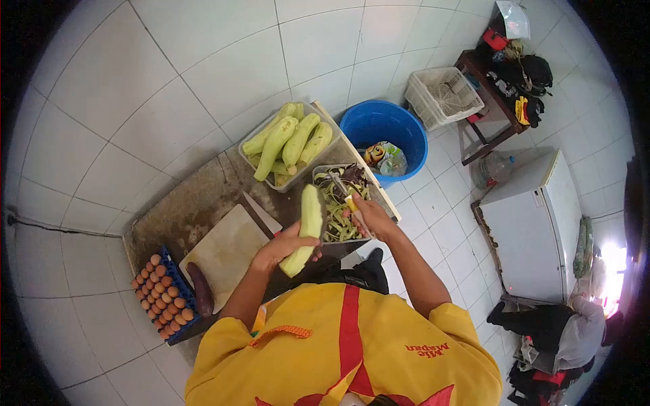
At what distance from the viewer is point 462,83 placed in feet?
3.260

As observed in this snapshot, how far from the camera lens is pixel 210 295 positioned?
22.13 inches

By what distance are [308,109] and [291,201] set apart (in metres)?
0.324

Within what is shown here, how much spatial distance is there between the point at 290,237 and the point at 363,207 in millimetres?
176

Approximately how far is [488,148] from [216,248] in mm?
1933

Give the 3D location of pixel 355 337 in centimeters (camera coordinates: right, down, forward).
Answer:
(4.4, 18.5, 25.1)

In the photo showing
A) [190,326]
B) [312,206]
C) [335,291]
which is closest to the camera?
[335,291]

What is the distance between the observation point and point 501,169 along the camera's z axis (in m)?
1.165

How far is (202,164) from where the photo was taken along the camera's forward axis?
679 millimetres

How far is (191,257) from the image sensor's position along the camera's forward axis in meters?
0.592

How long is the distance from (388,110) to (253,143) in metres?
0.791

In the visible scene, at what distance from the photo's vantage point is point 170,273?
1.799ft

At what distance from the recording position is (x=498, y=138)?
3.896 feet

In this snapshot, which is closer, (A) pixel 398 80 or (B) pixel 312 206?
(B) pixel 312 206

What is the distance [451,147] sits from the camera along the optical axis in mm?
1515

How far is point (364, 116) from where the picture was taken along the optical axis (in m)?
1.052

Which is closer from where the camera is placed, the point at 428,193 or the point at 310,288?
the point at 310,288

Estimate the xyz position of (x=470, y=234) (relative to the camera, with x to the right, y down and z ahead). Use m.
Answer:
(1.197, 0.225, 1.392)

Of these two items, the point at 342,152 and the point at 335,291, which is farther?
the point at 342,152

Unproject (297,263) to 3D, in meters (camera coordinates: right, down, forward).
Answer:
(-0.057, 0.119, 0.430)

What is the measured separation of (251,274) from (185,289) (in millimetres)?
366

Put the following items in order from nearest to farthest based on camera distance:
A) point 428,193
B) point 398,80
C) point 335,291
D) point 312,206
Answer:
1. point 335,291
2. point 312,206
3. point 398,80
4. point 428,193

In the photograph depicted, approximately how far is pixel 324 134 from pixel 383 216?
0.311 metres
